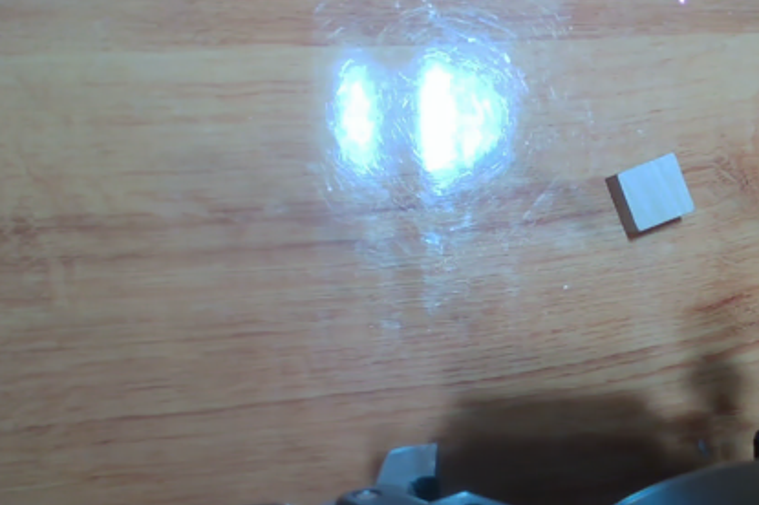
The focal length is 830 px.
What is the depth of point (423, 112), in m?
0.425
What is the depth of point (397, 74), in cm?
42.5
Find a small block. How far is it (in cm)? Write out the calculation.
Location: (652, 183)
Edges: (644, 163), (666, 221)
Size in pixels = √((666 − 644)² + (221 − 163)²) = 62 px
Actual size ≈ 3.0 cm
Distance from the camera = focal length × actual size / size in pixels = 830 × 3.0 / 62 = 40.2 cm
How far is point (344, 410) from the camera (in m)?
0.429
